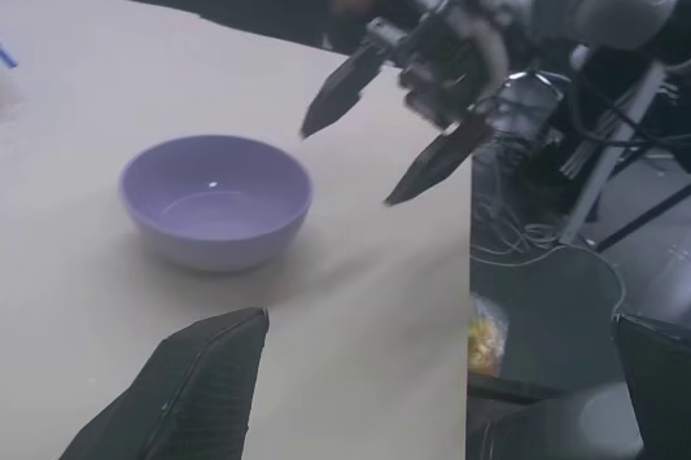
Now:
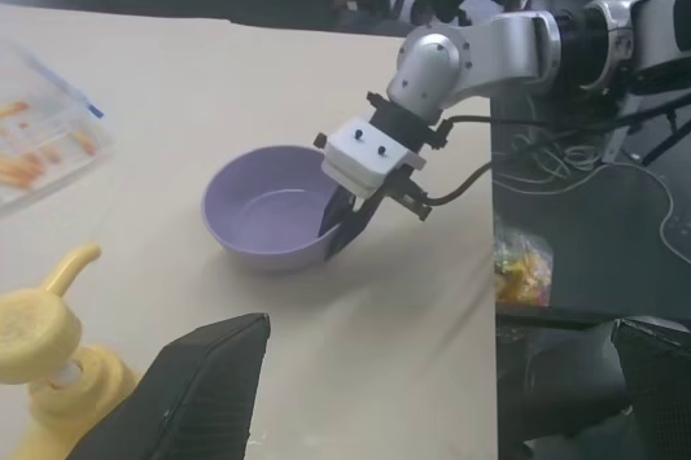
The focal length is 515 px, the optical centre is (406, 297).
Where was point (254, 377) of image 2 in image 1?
on the gripper
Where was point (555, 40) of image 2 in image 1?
moved
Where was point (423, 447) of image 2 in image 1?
out of view
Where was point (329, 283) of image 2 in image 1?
[265, 295]
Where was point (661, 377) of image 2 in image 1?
on the gripper
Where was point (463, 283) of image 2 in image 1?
[429, 316]
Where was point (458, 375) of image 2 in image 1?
[415, 427]
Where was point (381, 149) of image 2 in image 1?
moved
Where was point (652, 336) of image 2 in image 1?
on the gripper
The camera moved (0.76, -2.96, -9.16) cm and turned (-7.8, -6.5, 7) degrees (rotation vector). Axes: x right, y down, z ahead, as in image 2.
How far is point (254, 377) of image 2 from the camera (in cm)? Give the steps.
In image 1: it moves with the camera, so can't triangulate
Depth by eye ≈ 9.3 cm
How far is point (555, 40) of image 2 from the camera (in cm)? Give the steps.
In image 1: it moved, so can't triangulate
Depth by eye ≈ 35.3 cm
